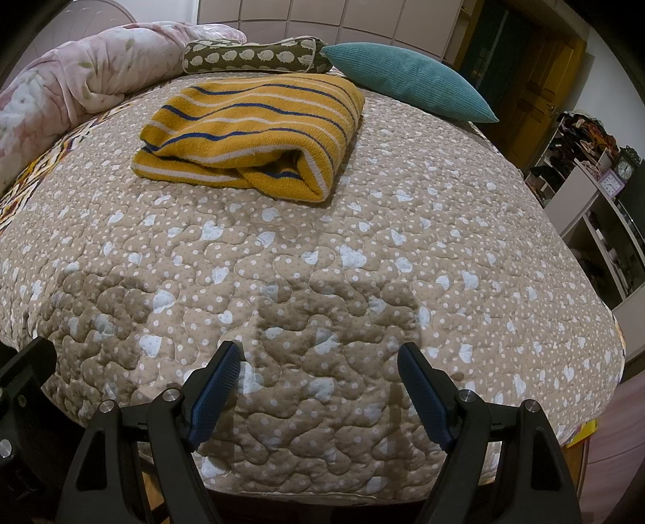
- viewer distance to pixel (395, 287) (inches): 6.1
- distance from camera to pixel (171, 306) (inches): 4.9
- front-most of pixel (189, 365), pixel (178, 237): pixel (189, 365)
- nearest to cam (pixel (342, 93)|pixel (360, 335)): pixel (360, 335)
- pixel (375, 392) distance to camera (inches): 4.8
- range pixel (360, 335) to pixel (375, 392) (inches): 1.3
- 3D distance between pixel (395, 287) and pixel (178, 237) (inches): 5.9
